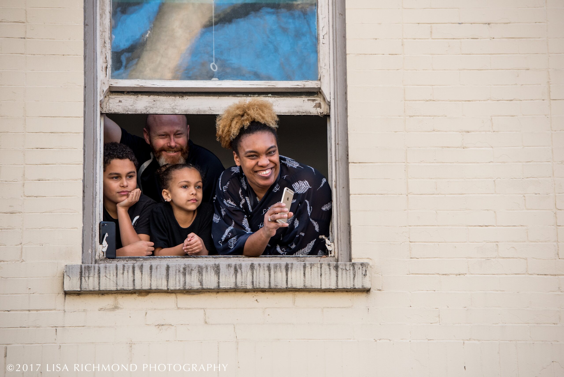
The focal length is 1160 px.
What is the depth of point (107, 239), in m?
7.363
